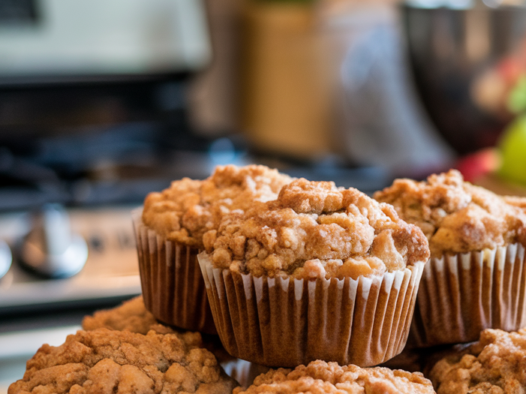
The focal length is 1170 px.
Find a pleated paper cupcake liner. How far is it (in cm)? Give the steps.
Position in the image: (312, 317)
Edges: (212, 314), (410, 318)
Size in pixels = sqrt((410 - 212)**2 + (318 - 314)**2) = 198 px
Physical size ~ 6.9 cm
Distance = focal length * physical size / size in pixels = 1170 * 6.9 / 198 = 40.8 cm
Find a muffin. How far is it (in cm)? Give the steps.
Position in the image: (314, 278)
Edges: (205, 285), (420, 271)
Size in pixels = sqrt((420 - 205)**2 + (285 - 271)**2) = 215 px
Physical size ~ 7.5 cm
Distance = focal length * physical size / size in pixels = 1170 * 7.5 / 215 = 40.8 cm
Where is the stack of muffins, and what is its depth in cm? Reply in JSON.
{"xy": [332, 355], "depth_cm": 41.0}
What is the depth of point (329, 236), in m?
0.400
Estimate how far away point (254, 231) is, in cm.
40.6
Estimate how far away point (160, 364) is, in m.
0.409
